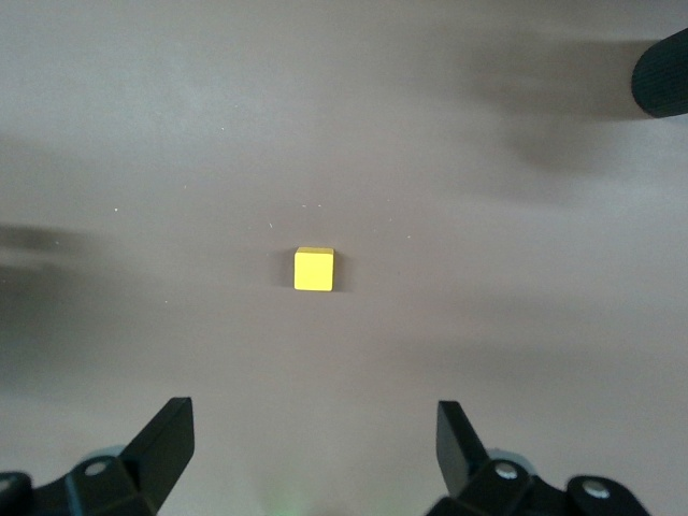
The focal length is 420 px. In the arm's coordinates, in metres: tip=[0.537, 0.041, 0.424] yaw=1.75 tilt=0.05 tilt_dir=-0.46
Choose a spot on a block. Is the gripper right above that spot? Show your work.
Block: pixel (313, 269)
Going straight down, the gripper lands at: (346, 253)
Error right in the image ≈ -0.041 m
Error up in the image ≈ -0.014 m
Image right, in the arm's axes = (cos(yaw), sin(yaw)) = (cos(1.75), sin(1.75)) = (-0.178, 0.984)
Image up, in the arm's axes = (-sin(yaw), cos(yaw)) = (-0.984, -0.178)
Move = error right · image right + error up · image up = -0.041 · (-0.178, 0.984) + (-0.014) · (-0.984, -0.178) = (0.021, -0.038) m
Goal = tip + move = (0.537, 0.041) + (0.021, -0.038) = (0.558, 0.003) m
Distance to move = √(0.021² + (-0.038)²) = 0.043 m
Lined up (within 0.02 m)? 0.043 ≥ 0.02, so no
